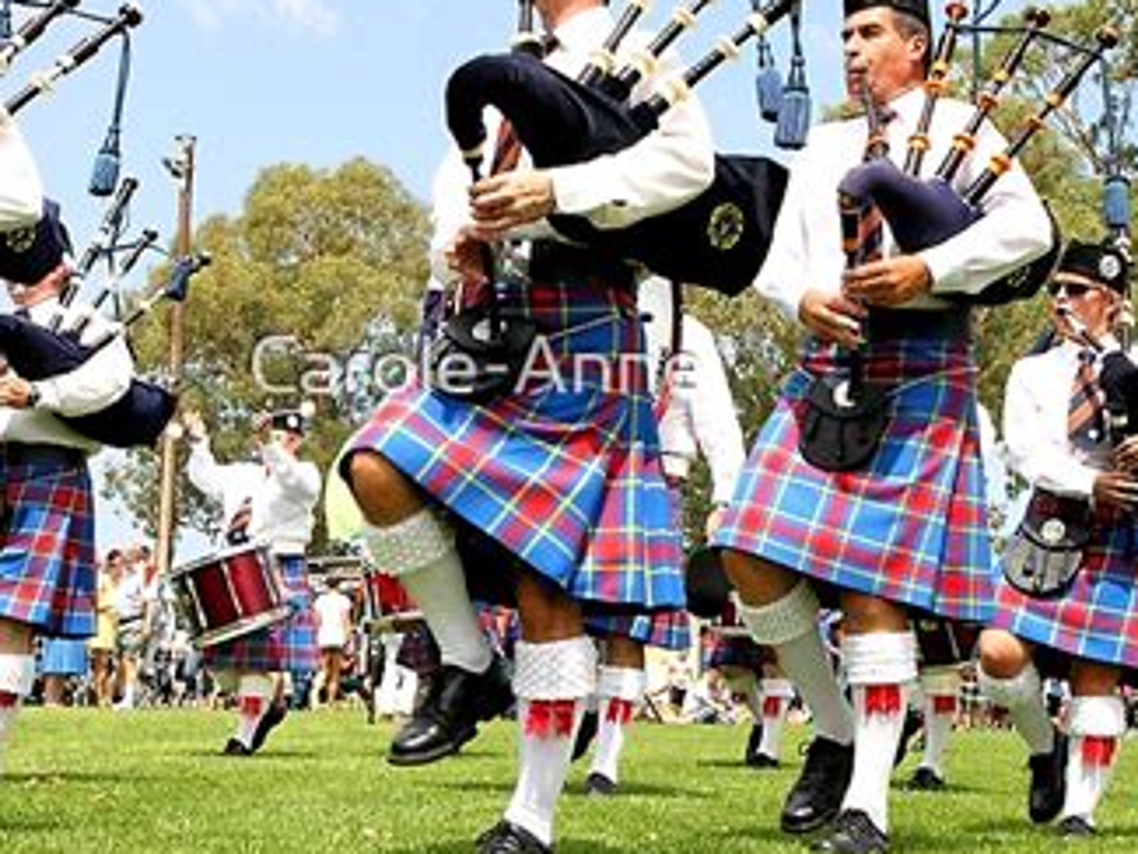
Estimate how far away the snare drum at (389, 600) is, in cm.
887.5
